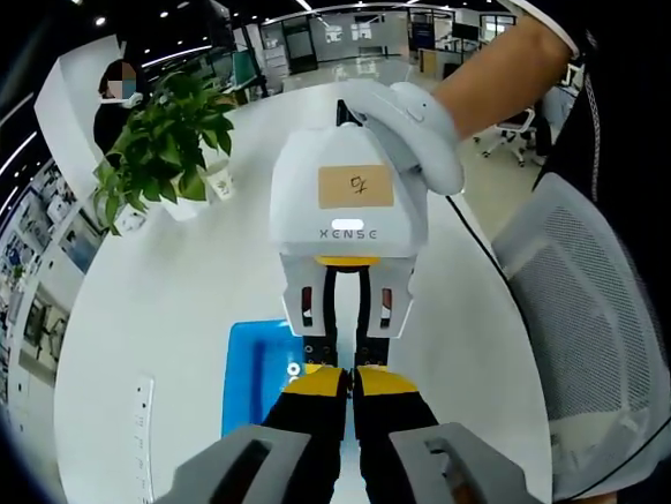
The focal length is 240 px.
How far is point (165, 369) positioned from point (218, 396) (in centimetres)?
12.2

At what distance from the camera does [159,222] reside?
1.882ft

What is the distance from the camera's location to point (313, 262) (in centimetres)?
14.9

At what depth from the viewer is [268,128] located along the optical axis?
2.803ft

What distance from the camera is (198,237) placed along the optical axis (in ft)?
1.578

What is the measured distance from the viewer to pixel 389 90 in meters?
0.075

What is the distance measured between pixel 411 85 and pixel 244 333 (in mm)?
297

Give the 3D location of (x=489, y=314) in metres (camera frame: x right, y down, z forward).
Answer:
(0.204, 0.082, 0.271)

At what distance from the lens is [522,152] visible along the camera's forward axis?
5.777ft

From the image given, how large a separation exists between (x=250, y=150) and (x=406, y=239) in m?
0.791

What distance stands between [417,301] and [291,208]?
0.881 feet

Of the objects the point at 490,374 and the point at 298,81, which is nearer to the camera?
the point at 490,374

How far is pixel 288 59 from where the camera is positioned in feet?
14.461

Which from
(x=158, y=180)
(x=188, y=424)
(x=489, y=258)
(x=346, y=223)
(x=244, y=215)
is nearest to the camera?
(x=346, y=223)

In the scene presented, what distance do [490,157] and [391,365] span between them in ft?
7.460

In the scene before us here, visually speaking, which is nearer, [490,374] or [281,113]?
[490,374]

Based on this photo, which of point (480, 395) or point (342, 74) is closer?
point (480, 395)

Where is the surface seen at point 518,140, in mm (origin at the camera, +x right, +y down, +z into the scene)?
(1906, -1213, 1842)

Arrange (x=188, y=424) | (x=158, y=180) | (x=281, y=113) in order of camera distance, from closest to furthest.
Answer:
(x=188, y=424) < (x=158, y=180) < (x=281, y=113)

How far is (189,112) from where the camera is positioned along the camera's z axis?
35.8cm

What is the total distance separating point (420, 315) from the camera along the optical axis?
294 mm

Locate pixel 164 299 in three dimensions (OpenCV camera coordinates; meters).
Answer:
(-0.336, 0.089, 0.385)
